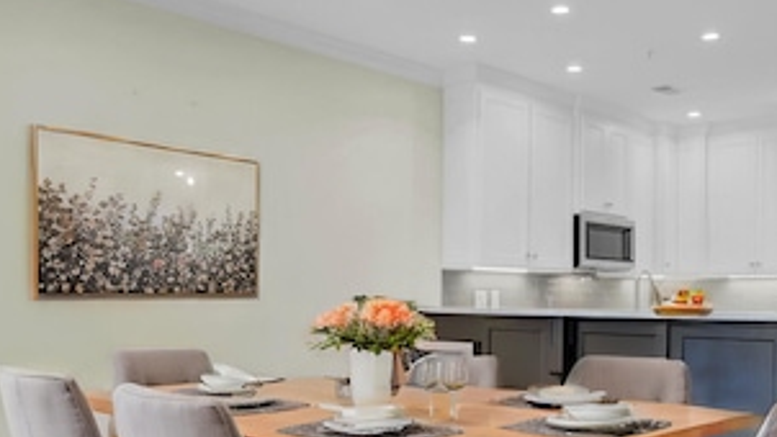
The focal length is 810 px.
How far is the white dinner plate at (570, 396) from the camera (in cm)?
247.4
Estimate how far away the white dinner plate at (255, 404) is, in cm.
244.1
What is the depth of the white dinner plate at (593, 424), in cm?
201.8
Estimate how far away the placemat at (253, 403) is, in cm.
242.8
